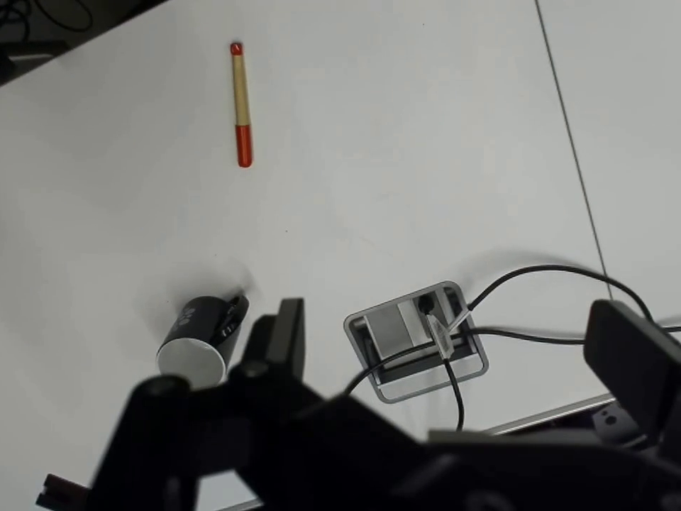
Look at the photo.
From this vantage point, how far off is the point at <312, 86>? 577 mm
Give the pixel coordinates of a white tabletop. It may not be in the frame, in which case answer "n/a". <390, 185>
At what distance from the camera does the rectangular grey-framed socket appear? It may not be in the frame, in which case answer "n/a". 705 mm
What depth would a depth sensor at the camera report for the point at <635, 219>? 628 mm
